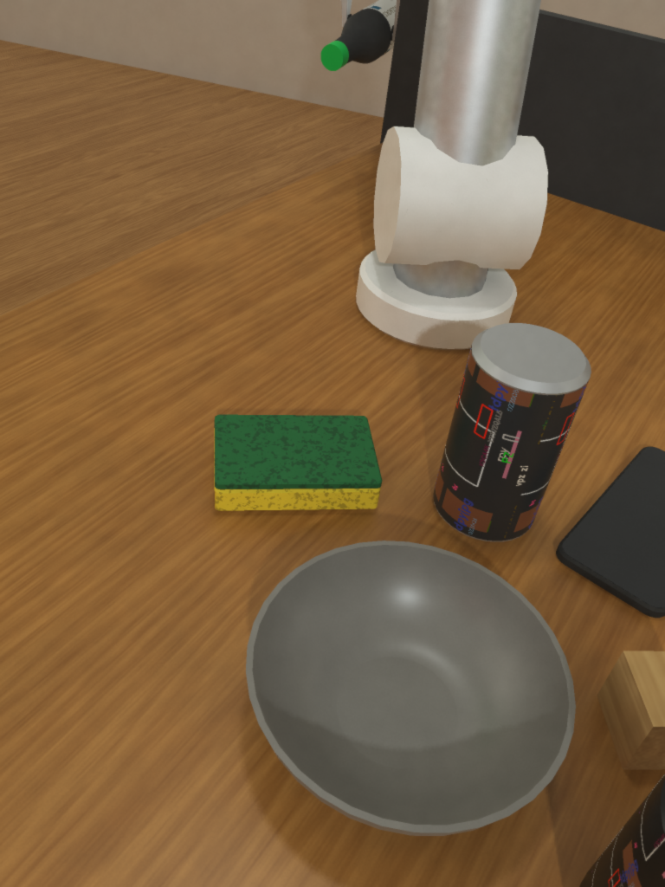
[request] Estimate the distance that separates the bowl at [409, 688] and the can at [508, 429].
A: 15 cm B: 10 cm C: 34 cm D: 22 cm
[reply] A: 15 cm
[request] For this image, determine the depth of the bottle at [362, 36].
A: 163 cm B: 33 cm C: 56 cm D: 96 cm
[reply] D: 96 cm
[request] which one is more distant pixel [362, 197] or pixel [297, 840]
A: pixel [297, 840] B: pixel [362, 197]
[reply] B: pixel [362, 197]
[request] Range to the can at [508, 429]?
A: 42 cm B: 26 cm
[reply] A: 42 cm
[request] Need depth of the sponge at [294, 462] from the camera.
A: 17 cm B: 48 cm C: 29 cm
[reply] B: 48 cm
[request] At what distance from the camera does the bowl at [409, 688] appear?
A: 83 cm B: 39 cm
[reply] B: 39 cm
